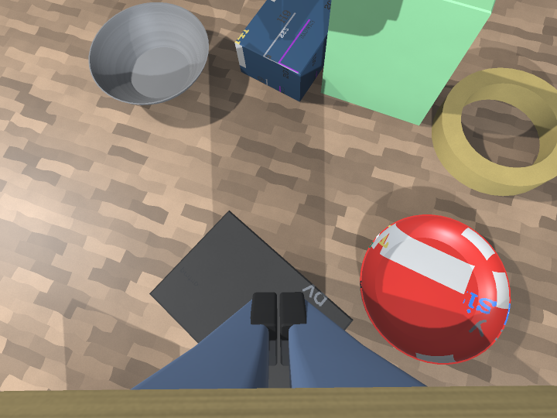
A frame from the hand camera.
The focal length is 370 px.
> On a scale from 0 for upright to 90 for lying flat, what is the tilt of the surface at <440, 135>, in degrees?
1
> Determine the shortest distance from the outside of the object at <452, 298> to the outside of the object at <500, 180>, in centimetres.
4.0
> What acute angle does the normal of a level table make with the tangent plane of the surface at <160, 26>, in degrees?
42
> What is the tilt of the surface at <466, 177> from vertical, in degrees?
0
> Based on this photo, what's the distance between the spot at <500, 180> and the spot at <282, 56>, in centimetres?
19.9
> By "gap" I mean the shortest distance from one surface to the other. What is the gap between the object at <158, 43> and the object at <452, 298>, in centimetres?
19.6
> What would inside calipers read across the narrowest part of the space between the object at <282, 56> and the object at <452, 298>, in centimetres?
13.8
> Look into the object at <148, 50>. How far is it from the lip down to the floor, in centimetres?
2.9
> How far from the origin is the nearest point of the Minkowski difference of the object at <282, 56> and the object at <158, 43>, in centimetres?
2.4
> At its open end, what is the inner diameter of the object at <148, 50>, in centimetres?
10.4
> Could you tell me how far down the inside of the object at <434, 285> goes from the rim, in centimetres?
1.7
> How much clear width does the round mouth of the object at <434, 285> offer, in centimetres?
10.5
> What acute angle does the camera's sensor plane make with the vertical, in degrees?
73
